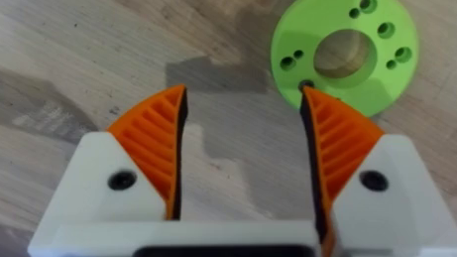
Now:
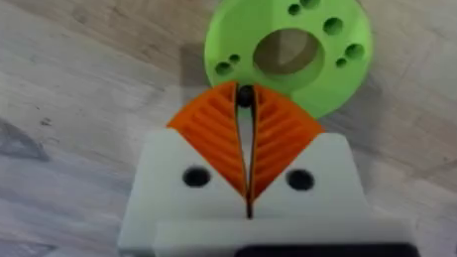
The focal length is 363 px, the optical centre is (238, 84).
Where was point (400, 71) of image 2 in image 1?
[440, 83]
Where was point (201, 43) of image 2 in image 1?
[267, 42]
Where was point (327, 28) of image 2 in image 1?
[381, 32]
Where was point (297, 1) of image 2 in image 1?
[358, 6]
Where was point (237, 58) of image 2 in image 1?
[301, 53]
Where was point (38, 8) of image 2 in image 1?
[133, 4]
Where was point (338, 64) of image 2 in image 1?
[388, 66]
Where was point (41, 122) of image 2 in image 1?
[110, 110]
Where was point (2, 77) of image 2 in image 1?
[87, 64]
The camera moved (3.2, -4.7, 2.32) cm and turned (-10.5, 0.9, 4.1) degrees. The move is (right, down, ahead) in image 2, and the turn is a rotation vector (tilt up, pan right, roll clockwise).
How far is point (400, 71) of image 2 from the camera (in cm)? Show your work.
Match in image 1: (440, 83)
Lens distortion: small
With the camera's turn undone = (440, 83) rotated by (10.5, -0.9, -4.1) degrees = (434, 1)
Shift in y = 1 − 71 = -70 px
Pixels from centre = 1 − 84 = -83 px
Depth = (focal length × move down − pixels from centre × move ahead) ÷ shift = (363 × (-4.7) − (-83) × 2.32) ÷ (-70) = (-1706.1 − (-192.56)) ÷ (-70) = -1513.54 ÷ (-70) = 21.6 cm
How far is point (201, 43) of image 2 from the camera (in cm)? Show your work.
Match in image 1: (267, 42)
Lens distortion: small
With the camera's turn undone = (267, 42) rotated by (10.5, -0.9, -4.1) degrees = (257, -29)
Shift in y = -29 − 43 = -72 px
Pixels from centre = -29 − 84 = -113 px
Depth = (focal length × move down − pixels from centre × move ahead) ÷ shift = (363 × (-4.7) − (-113) × 2.32) ÷ (-72) = (-1706.1 − (-262.16)) ÷ (-72) = -1443.94 ÷ (-72) = 20.1 cm
